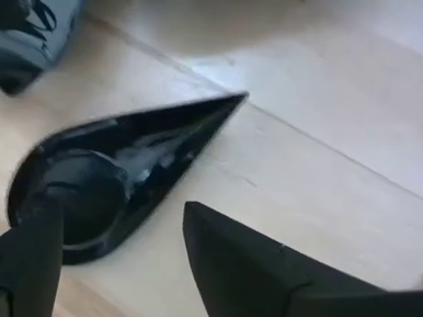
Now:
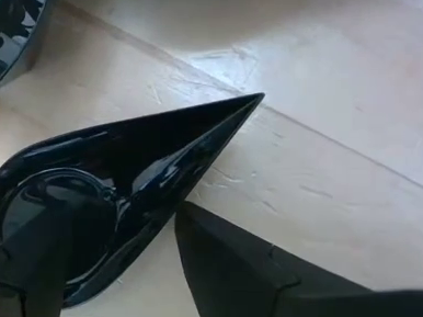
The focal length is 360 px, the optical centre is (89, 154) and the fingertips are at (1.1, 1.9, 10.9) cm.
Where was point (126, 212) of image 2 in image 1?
[133, 189]
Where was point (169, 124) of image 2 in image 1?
[172, 116]
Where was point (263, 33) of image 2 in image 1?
[249, 45]
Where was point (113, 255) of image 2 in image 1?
[121, 223]
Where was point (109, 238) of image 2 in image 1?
[118, 210]
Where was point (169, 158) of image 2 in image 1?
[172, 144]
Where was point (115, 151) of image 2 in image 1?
[128, 137]
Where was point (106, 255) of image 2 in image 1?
[115, 223]
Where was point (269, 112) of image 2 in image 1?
[251, 108]
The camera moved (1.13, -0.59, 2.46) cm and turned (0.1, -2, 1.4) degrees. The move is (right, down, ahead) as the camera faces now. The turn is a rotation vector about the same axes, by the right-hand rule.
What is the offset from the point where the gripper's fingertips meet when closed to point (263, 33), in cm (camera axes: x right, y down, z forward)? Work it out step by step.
In image 1: (249, 45)
Lens distortion: small
With the camera's turn undone = (249, 45) rotated by (-0.1, 2, -1.4) degrees = (261, 40)
Parallax in y = 40 - 33 = 7 px, too small to triangulate
Estimated depth: about 11.3 cm
Right of the camera = (x - centre x) * depth / focal length = (263 - 89) * 11.3 / 360 = 5.5 cm
Down from the camera = (y - centre y) * depth / focal length = (33 - 154) * 11.3 / 360 = -3.8 cm
From the fingertips = (right, down, depth) - fingertips = (5.5, -3.8, 11.3) - (1.1, 1.9, 10.9) = (4.4, -5.7, 0.4) cm
If I closed now, would that point be between the fingertips? no
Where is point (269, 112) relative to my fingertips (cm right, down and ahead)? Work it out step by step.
In image 1: (251, 108)
Lens distortion: small
With the camera's turn undone = (251, 108) rotated by (-0.1, 2, -1.4) degrees = (265, 104)
Parallax in y = 104 - 112 = -8 px, too small to triangulate
Estimated depth: about 11.1 cm
Right of the camera = (x - centre x) * depth / focal length = (269 - 89) * 11.1 / 360 = 5.5 cm
Down from the camera = (y - centre y) * depth / focal length = (112 - 154) * 11.1 / 360 = -1.3 cm
From the fingertips = (right, down, depth) - fingertips = (5.5, -1.3, 11.1) - (1.1, 1.9, 10.9) = (4.4, -3.2, 0.2) cm
If I closed now, would that point be between the fingertips? no
